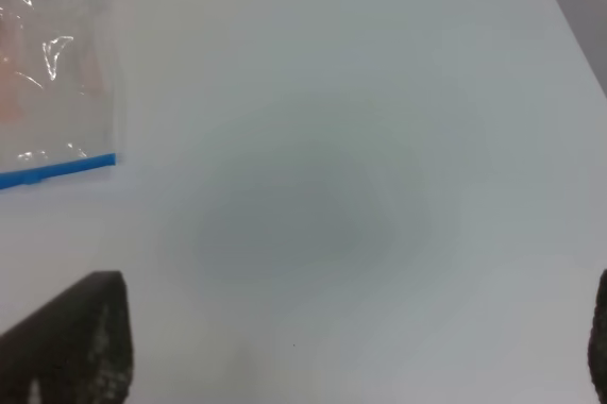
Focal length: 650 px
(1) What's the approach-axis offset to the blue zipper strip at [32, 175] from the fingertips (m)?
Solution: 0.324
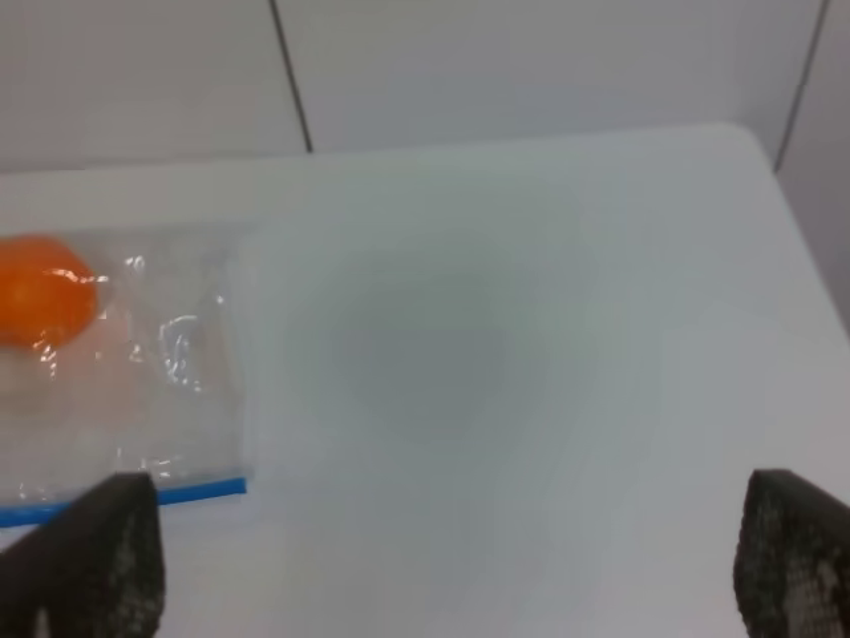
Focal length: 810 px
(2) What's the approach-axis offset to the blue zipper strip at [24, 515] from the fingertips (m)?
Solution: 0.297
